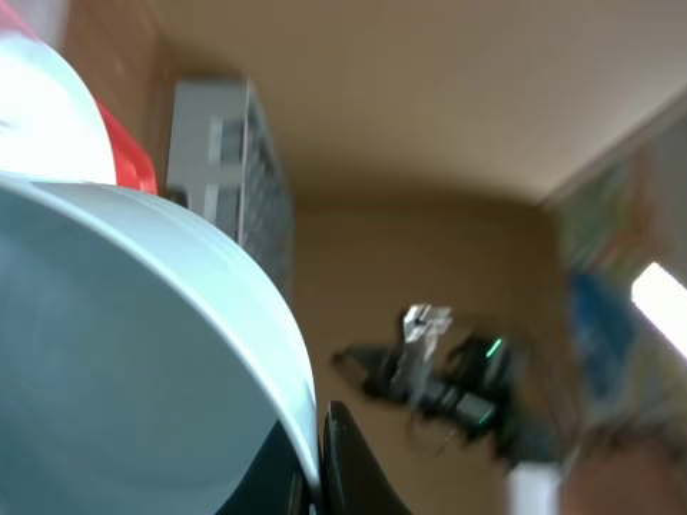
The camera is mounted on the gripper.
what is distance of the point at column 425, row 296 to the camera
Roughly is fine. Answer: 1129 mm.
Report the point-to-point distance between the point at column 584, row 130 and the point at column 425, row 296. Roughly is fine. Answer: 500 mm.
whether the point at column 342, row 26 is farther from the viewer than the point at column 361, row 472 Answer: Yes.
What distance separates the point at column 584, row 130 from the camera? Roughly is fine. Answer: 793 mm.
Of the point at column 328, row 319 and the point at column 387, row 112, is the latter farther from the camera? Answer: No.
